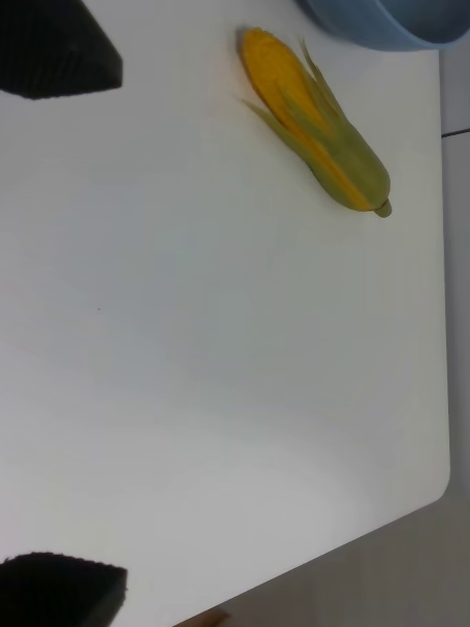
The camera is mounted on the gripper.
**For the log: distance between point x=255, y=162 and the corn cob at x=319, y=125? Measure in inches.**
Best guess: 2.2 inches.

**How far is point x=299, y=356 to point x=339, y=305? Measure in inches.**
About 2.6 inches, straight-line.

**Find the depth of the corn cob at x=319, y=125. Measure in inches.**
Roughly 19.0 inches from the viewpoint.

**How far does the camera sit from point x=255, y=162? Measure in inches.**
Looks like 19.6 inches.

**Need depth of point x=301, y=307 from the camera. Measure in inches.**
It's roughly 21.0 inches from the lens.

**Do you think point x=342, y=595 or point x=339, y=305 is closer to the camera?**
Point x=339, y=305 sits closer.

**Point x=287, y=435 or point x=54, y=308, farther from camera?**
Point x=287, y=435 is more distant.

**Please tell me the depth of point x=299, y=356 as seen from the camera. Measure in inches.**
I'd estimate 20.9 inches.

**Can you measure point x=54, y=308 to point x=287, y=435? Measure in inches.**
9.1 inches or so.

